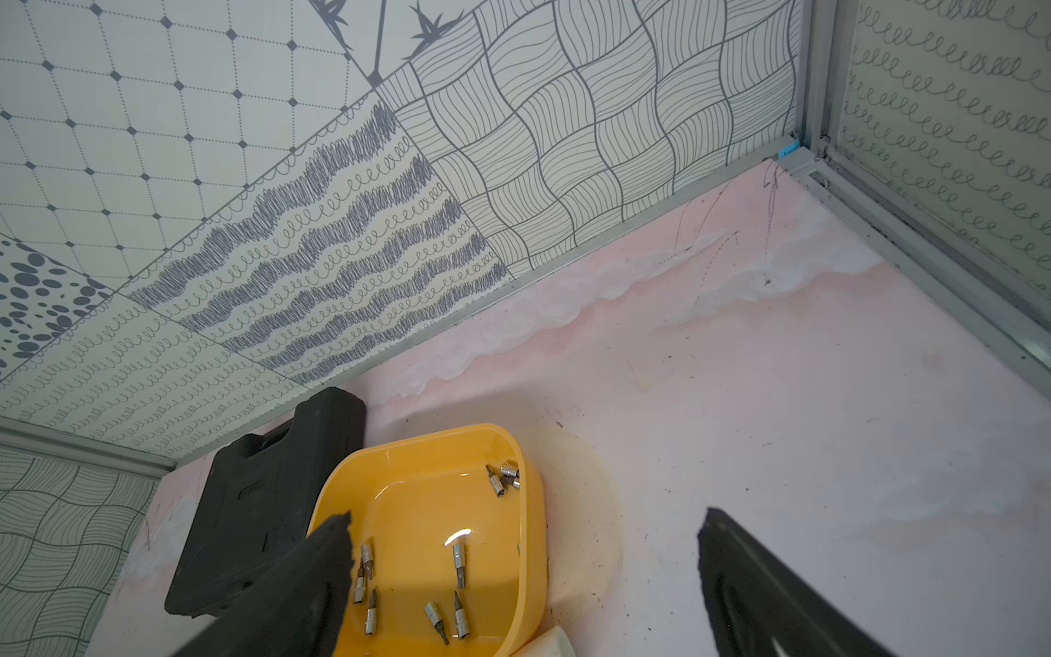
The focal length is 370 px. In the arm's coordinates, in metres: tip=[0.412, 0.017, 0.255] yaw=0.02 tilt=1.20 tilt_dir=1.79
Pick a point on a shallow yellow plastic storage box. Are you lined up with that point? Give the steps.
Shallow yellow plastic storage box: pixel (414, 489)
Going straight down, the gripper lands at: (678, 605)
Gap right in the picture ≈ -0.252 m
Gap up in the picture ≈ 0.102 m
Picture right, in the arm's axes = (cos(yaw), sin(yaw)) = (cos(0.02), sin(0.02)) = (1.000, 0.020)
Picture up, in the arm's axes = (-sin(yaw), cos(yaw)) = (-0.020, 1.000)
Move = gap right × picture right + gap up × picture up = -0.252 × (1.000, 0.020) + 0.102 × (-0.020, 1.000) = (-0.254, 0.097) m
New position = tip + move = (0.412, 0.017) + (-0.254, 0.097) = (0.158, 0.114) m
Length of the move = √((-0.254)² + 0.097²) = 0.272 m
Lined up (within 0.02 m)? 0.272 ≥ 0.02, so no
